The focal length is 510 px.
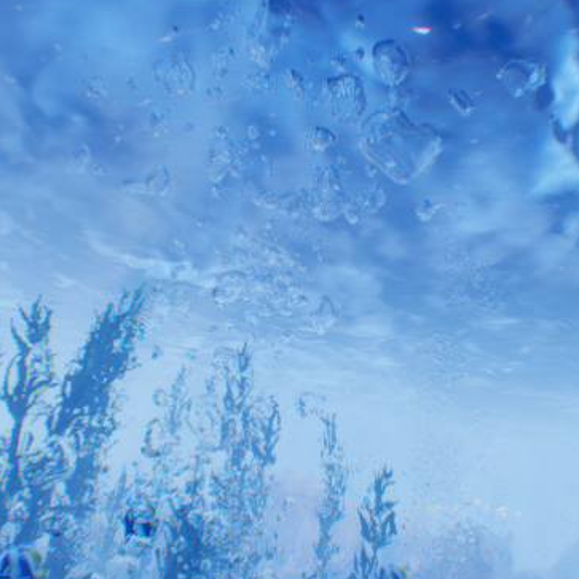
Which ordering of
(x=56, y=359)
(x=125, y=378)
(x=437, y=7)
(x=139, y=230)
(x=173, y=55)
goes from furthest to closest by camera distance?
(x=125, y=378) → (x=56, y=359) → (x=139, y=230) → (x=173, y=55) → (x=437, y=7)

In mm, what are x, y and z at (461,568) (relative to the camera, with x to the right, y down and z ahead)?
(6191, 9974, 17222)

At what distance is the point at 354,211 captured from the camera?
14.2 metres

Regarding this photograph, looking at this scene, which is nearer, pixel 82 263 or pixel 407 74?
pixel 407 74

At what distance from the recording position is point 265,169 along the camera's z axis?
1312 centimetres

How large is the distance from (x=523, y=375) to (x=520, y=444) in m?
37.6

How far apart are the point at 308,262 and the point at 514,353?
41.8 ft

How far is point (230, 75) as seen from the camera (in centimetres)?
1026

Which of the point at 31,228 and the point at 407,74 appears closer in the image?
the point at 407,74

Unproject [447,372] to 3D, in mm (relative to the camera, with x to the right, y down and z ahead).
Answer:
(9807, 5135, 30400)

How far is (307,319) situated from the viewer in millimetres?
24897

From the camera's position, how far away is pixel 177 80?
35.1 feet

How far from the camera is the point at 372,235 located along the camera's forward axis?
15.4 m

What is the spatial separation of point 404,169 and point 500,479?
58356 millimetres

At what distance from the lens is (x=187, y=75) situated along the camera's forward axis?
34.5ft

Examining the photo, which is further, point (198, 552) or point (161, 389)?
point (161, 389)

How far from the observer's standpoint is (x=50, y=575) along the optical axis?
34.6 feet

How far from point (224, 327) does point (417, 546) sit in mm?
15188

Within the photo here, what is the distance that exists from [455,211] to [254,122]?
18.5ft

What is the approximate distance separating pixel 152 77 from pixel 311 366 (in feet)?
87.5

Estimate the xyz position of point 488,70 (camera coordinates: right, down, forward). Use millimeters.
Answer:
(3500, -3775, 8824)

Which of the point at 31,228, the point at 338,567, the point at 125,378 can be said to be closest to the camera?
the point at 31,228

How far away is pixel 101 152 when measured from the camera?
45.4ft
